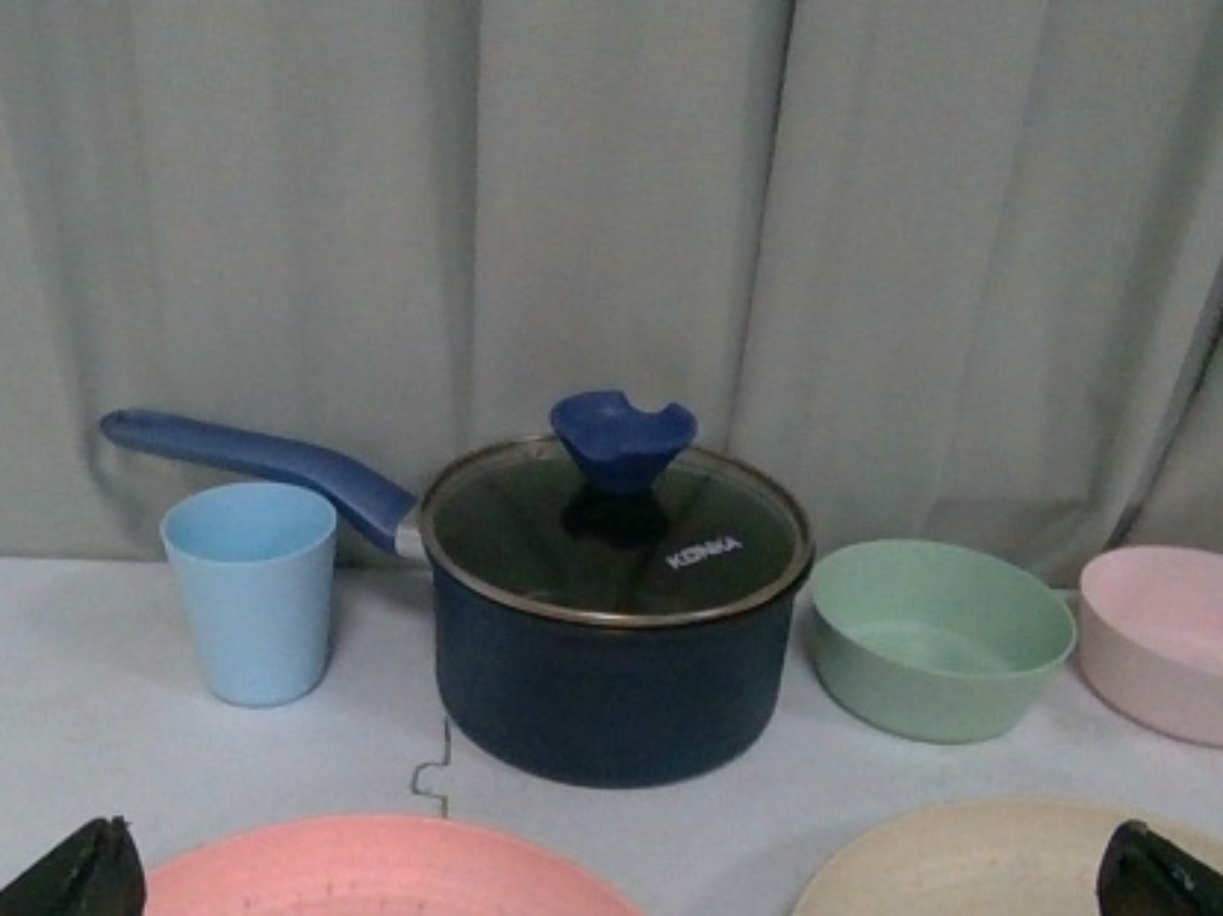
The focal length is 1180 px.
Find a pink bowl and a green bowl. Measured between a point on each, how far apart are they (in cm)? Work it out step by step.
Pink bowl: pixel (1212, 622), depth ≈ 60.5 cm
Green bowl: pixel (938, 640), depth ≈ 60.3 cm
Offset in the image plane ≈ 14.5 cm
Depth offset = 60.5 − 60.3 = 0.2 cm
Straight-line distance = √(offset in the image plane² + depth offset²) = √(14.5² + 0.2²) = 14.5 cm
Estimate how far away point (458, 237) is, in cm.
53.6
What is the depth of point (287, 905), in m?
0.433
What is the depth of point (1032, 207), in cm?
52.5
